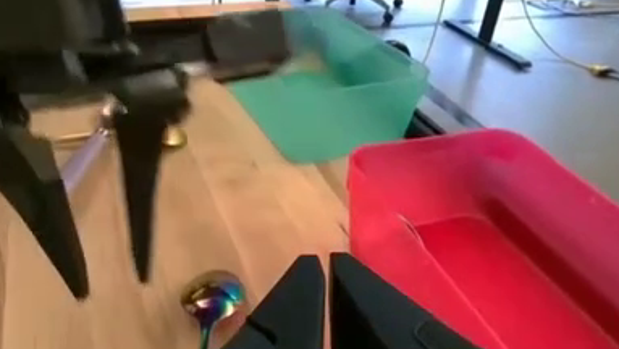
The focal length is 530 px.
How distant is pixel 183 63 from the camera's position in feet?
0.68

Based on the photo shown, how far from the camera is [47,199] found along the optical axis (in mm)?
199

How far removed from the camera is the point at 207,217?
0.36 meters

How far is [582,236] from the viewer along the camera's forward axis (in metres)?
0.32

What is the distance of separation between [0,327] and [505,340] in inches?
10.72

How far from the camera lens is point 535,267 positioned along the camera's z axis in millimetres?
344

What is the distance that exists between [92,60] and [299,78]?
0.38 metres

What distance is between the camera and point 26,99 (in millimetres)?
191

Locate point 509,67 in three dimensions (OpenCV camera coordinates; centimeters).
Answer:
(110.2, -59.4, 300.6)

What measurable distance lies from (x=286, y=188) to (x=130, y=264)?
0.428 feet

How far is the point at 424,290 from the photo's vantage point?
0.25 meters

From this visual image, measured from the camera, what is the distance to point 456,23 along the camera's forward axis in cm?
346.4

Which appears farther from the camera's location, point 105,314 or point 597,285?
point 597,285

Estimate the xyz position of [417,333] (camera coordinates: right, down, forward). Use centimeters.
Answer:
(1.4, 2.1, 7.1)

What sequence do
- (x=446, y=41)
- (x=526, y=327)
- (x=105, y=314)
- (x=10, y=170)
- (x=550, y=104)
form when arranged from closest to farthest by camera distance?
(x=10, y=170) → (x=105, y=314) → (x=526, y=327) → (x=550, y=104) → (x=446, y=41)

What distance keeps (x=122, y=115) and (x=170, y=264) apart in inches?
5.67

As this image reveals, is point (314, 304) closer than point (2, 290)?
Yes

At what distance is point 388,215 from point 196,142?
0.22 m

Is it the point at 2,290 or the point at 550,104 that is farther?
the point at 550,104

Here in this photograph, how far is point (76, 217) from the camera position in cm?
34.2

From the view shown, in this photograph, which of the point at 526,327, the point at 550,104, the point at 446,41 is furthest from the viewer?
the point at 446,41

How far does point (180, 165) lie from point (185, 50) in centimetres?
21.2

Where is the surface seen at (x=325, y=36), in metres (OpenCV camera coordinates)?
(0.015, -0.142, 0.547)
